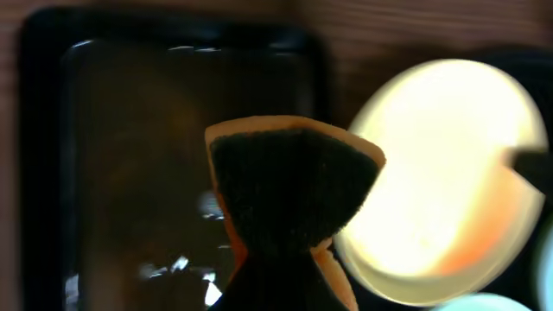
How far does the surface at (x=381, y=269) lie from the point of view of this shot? ~220 mm.
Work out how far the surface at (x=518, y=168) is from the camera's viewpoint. ~229 mm.
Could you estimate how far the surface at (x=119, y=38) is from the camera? ~193 mm.
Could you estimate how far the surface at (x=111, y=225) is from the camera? ~203 mm.
